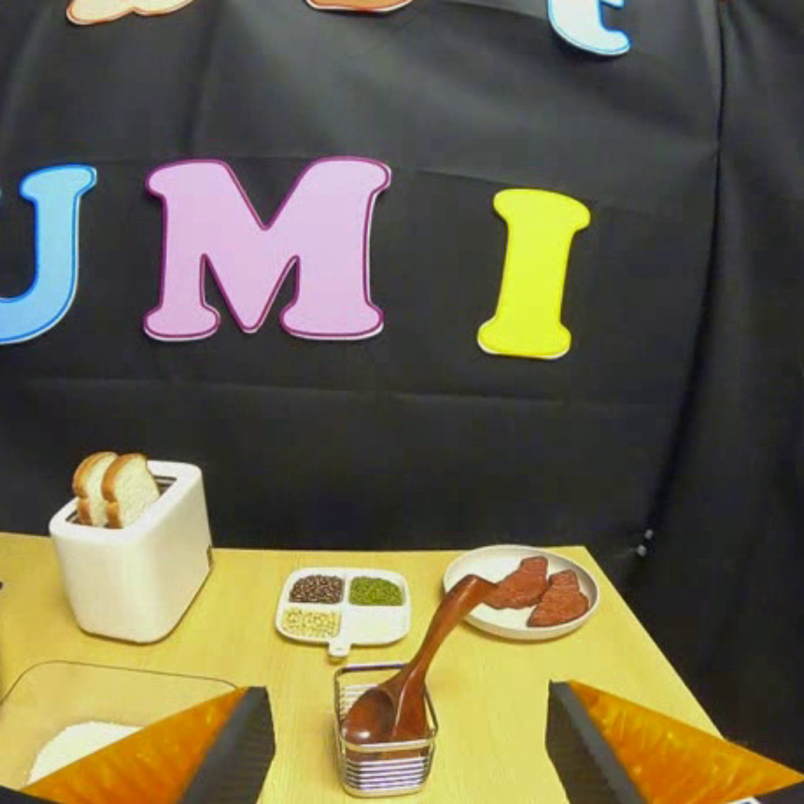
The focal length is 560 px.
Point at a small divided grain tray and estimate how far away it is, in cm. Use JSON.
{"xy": [342, 608], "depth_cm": 65.2}
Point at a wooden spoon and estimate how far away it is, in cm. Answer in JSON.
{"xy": [430, 652], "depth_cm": 42.3}
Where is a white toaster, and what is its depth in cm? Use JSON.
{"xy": [134, 556], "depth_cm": 52.3}
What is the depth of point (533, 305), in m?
0.859
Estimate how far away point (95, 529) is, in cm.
51.8
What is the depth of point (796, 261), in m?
0.722
